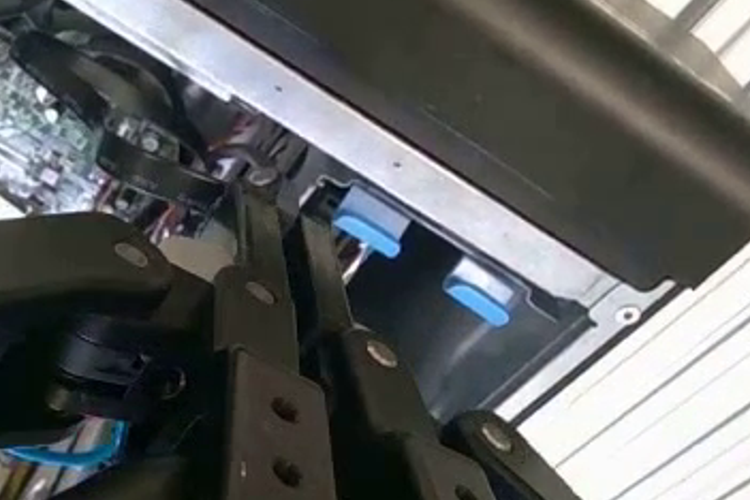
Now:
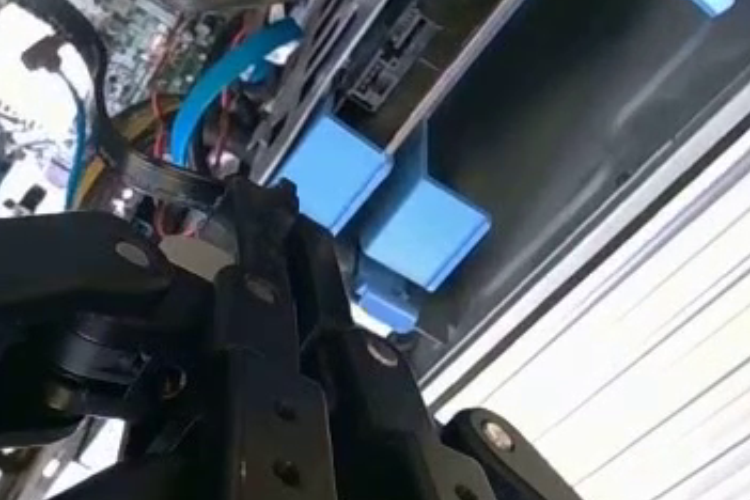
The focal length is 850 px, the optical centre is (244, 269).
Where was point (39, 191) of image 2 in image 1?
out of view
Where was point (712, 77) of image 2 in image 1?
[508, 359]
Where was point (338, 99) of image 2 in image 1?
hidden
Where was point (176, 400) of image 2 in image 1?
on the gripper
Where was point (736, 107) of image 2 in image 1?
[517, 400]
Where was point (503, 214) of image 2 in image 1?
hidden
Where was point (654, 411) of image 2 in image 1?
out of view
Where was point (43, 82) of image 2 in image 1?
out of view
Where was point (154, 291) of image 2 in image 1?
on the gripper
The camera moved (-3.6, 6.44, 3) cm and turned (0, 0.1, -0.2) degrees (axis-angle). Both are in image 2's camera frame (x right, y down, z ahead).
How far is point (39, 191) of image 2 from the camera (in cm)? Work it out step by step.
In image 1: out of view, so can't triangulate
Estimated depth: about 38.5 cm
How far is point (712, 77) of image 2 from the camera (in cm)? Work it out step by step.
In image 1: (508, 359)
Lens distortion: small
Without the rotation = (508, 359) rotated by (0, -0.1, 0.2) degrees = (506, 360)
Shift in y = 360 - 77 = 283 px
Pixels from centre = 360 - 269 = 91 px
Depth = (focal length * move down - pixels from centre * move ahead) / shift = (850 * 6.44 - 91 * 3) / 283 = (5474 - 273) / 283 = 5201 / 283 = 18.4 cm
